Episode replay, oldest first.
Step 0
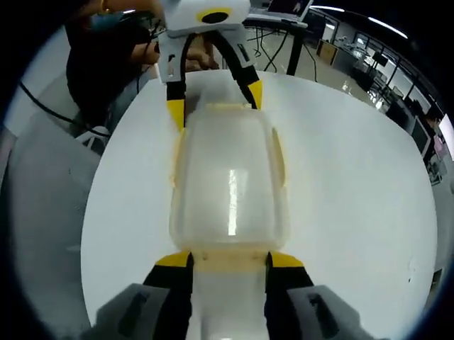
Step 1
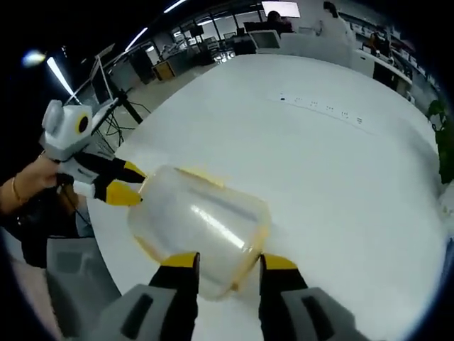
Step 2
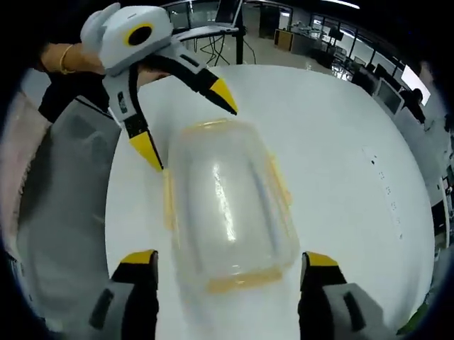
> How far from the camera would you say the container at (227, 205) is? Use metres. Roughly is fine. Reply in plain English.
Its depth is about 0.20 m.
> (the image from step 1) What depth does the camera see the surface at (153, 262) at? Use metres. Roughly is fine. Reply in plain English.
It's about 0.20 m away.
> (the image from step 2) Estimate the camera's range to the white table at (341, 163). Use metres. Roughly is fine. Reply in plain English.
Its depth is about 0.23 m.
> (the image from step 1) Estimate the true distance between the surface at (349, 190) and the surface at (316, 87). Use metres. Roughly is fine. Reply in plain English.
My estimate is 0.36 m.
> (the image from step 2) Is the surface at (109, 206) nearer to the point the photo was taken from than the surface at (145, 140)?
No.
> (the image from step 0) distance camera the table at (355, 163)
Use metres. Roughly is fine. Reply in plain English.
Estimated at 0.17 m.
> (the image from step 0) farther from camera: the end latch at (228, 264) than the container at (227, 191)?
No.
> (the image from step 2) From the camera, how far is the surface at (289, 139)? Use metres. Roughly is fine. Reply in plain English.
Its depth is about 0.26 m.
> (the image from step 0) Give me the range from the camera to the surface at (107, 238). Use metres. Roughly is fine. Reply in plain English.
It's roughly 0.12 m from the lens.
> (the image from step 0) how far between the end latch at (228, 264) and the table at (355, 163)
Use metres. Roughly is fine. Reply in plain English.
Straight line: 0.23 m.
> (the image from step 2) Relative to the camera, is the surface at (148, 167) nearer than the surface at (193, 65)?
No.
